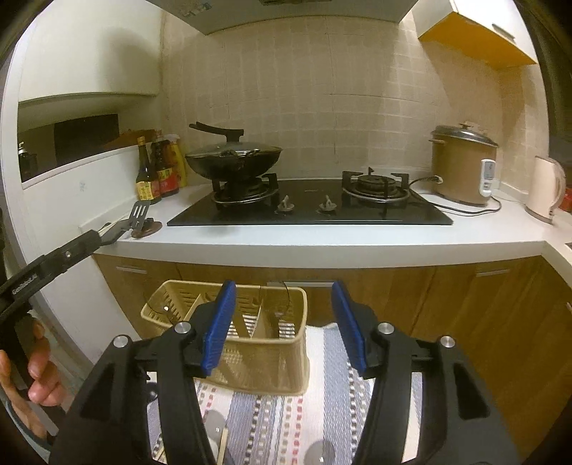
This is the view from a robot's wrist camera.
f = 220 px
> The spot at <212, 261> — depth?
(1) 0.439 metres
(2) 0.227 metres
(1) 0.439 metres
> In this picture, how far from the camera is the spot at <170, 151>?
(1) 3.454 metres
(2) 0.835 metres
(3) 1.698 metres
(2) 0.835 metres
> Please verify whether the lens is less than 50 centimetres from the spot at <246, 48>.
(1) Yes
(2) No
(2) No
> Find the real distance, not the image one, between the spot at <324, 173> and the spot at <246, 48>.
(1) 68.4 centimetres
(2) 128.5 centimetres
(1) 68.4 centimetres
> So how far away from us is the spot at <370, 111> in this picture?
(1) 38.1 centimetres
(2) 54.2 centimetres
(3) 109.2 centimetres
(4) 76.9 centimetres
(4) 76.9 centimetres
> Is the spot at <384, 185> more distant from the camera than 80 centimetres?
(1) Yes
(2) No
(2) No
